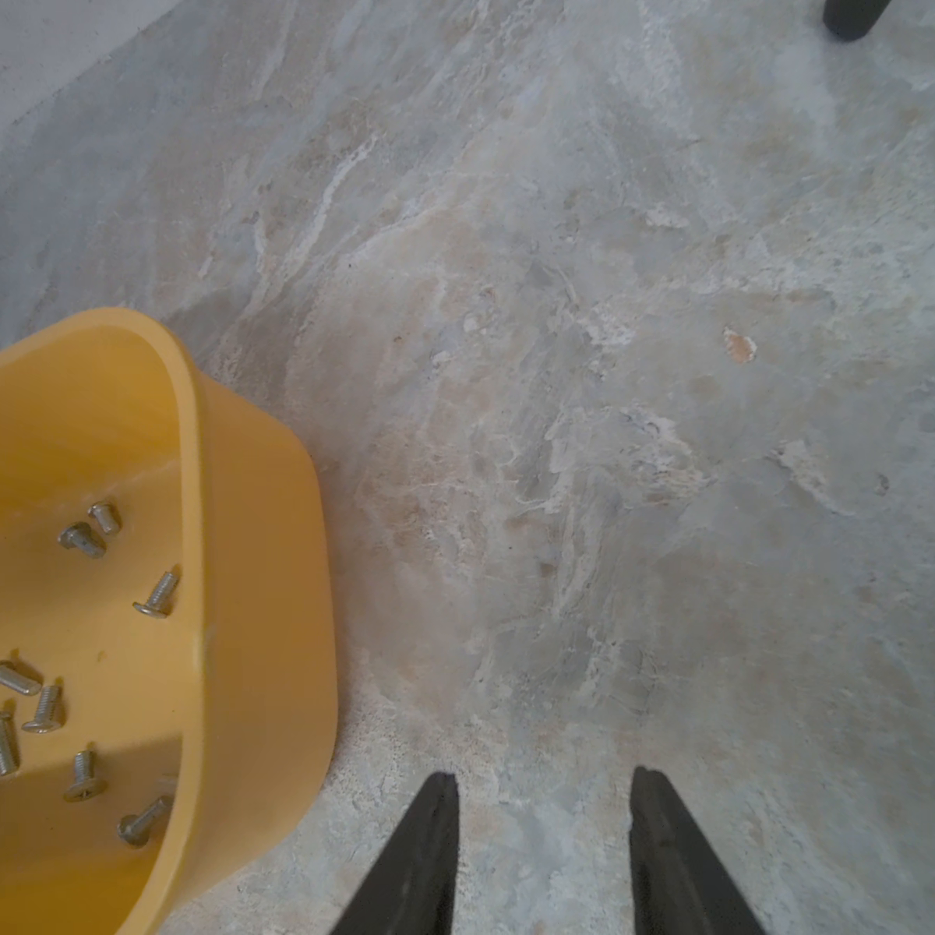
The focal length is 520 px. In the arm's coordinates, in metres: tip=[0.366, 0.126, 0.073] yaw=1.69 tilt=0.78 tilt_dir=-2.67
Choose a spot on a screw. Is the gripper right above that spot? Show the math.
Screw: at (153, 608)
Going straight down, the gripper lands at: (615, 740)
Error right in the image ≈ -0.178 m
Error up in the image ≈ 0.036 m
Image right, in the arm's axes = (cos(yaw), sin(yaw)) = (cos(1.69), sin(1.69)) = (-0.119, 0.993)
Image up, in the arm's axes = (-sin(yaw), cos(yaw)) = (-0.993, -0.119)
Move = error right * image right + error up * image up = -0.178 * (-0.119, 0.993) + 0.036 * (-0.993, -0.119) = (-0.015, -0.181) m
New position = tip + move = (0.366, 0.126) + (-0.015, -0.181) = (0.351, -0.055) m
Length of the move = sqrt((-0.015)^2 + (-0.181)^2) = 0.182 m
Lined up (within 0.02 m)? 0.182 >= 0.02, so no
